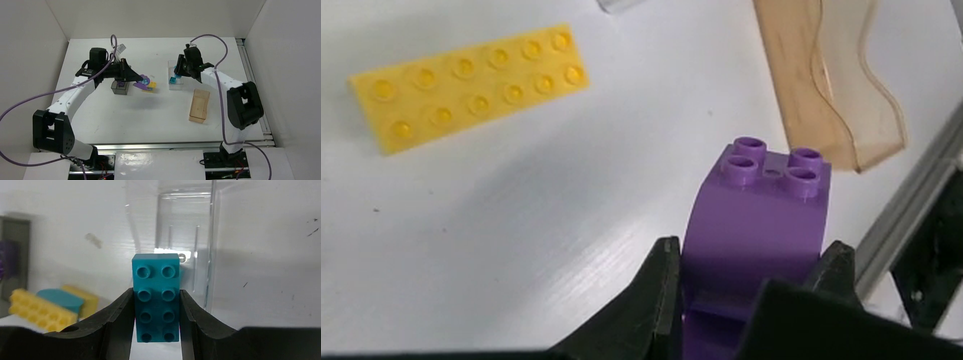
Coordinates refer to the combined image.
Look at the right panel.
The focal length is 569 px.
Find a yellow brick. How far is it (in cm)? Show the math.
Pixel: (468, 92)
Opposite edges: (366, 117), (576, 45)
Span in pixels = √((576 − 366)² + (117 − 45)²) = 222 px
Real span ≈ 9.4 cm
Depth = focal length × real span / span in pixels = 569 × 9.4 / 222 = 24.1 cm
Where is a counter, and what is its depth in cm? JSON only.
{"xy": [555, 203], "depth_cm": 32.9}
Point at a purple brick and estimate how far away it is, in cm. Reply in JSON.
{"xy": [757, 225], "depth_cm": 13.3}
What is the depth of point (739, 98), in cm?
43.5
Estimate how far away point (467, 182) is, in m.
0.295
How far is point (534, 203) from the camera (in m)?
0.320
